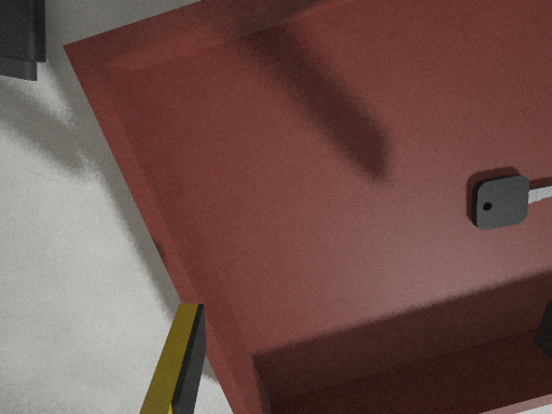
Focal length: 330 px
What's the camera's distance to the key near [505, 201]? 13.8 centimetres
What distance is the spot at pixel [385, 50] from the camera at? 12.0 centimetres
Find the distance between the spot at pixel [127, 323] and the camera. 15.3 centimetres
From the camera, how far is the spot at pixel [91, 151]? 12.8 centimetres
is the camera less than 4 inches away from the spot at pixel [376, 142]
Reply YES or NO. NO
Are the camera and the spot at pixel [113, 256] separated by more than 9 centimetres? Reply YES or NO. YES
